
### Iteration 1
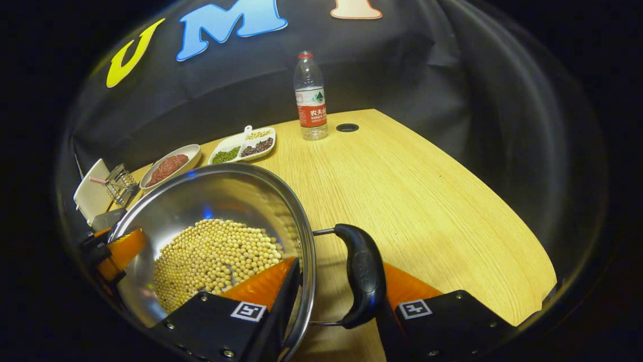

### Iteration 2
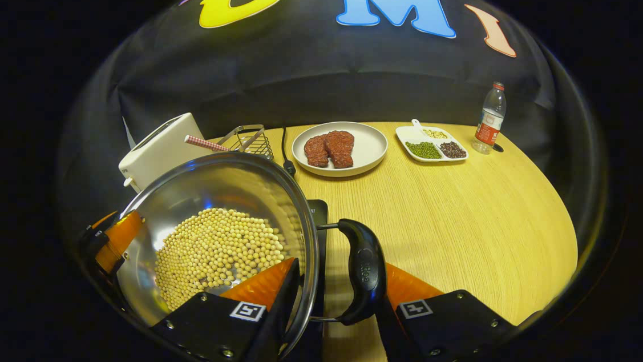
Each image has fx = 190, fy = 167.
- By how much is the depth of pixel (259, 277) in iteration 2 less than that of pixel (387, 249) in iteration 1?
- 6.2 cm
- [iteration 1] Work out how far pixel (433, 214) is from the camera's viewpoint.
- Approx. 18.0 cm
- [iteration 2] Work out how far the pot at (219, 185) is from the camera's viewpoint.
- Approx. 19.4 cm
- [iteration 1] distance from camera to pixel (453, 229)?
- Approx. 15.6 cm
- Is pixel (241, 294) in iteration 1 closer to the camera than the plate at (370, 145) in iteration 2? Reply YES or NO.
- YES
